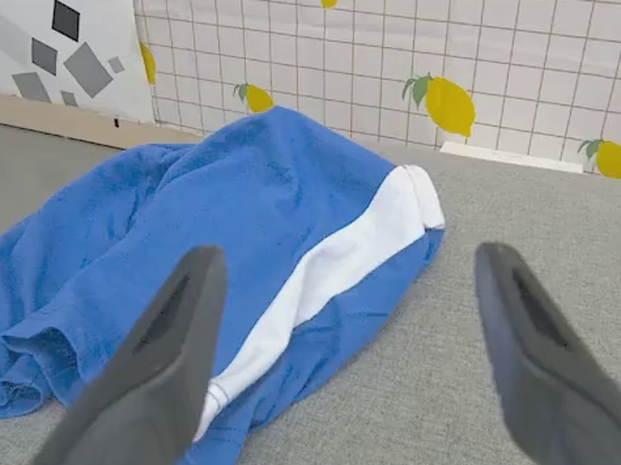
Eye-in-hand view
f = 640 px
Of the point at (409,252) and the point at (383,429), the point at (409,252) is higher.
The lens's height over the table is 225 millimetres.
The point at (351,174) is 52 millimetres above the table.
